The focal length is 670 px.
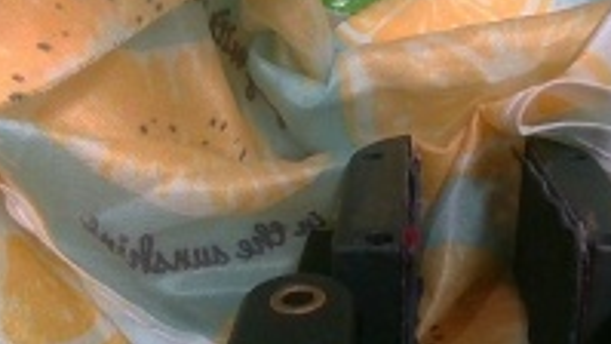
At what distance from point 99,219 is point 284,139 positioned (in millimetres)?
29

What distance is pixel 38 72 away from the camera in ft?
0.28

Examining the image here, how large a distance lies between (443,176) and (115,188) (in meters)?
0.04

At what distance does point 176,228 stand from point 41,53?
2.8 centimetres

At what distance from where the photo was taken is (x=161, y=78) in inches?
3.70

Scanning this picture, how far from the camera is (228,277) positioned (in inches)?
3.45

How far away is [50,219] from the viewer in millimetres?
92

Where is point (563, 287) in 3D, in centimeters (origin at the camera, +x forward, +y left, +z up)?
(7.5, -3.0, -1.4)

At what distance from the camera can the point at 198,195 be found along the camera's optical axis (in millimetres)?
94

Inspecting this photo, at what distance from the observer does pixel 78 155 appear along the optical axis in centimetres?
8.8

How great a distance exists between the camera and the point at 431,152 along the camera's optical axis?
0.09 metres

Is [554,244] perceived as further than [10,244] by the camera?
No

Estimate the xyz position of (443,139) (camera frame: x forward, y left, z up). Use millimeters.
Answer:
(93, -20, 5)

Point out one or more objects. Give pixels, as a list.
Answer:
- tote (105,56)

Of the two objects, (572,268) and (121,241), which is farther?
(121,241)

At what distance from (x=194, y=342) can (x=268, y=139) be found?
0.03m

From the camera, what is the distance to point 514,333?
3.54 inches
